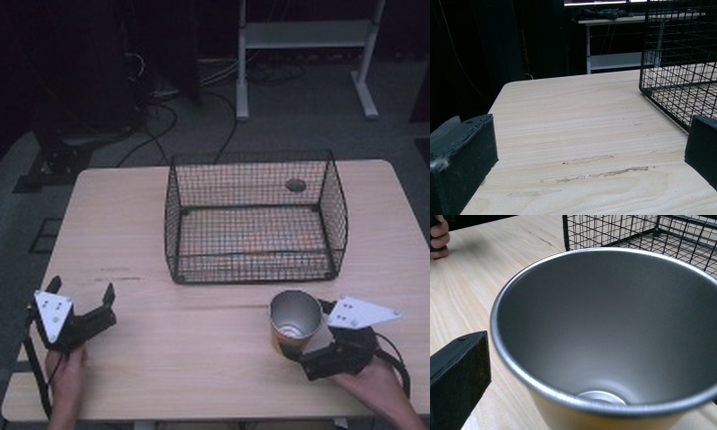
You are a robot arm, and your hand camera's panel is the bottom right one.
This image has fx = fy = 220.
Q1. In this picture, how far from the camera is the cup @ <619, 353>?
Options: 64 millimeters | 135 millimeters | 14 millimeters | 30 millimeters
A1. 135 millimeters

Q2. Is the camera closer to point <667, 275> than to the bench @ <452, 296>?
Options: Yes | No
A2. Yes

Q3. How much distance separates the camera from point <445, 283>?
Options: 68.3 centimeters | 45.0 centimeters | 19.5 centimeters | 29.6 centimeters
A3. 29.6 centimeters

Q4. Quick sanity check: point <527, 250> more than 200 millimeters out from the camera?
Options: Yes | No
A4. Yes

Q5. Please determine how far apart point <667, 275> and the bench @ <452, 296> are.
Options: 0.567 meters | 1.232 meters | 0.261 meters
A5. 0.261 meters

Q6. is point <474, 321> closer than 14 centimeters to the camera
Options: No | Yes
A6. No

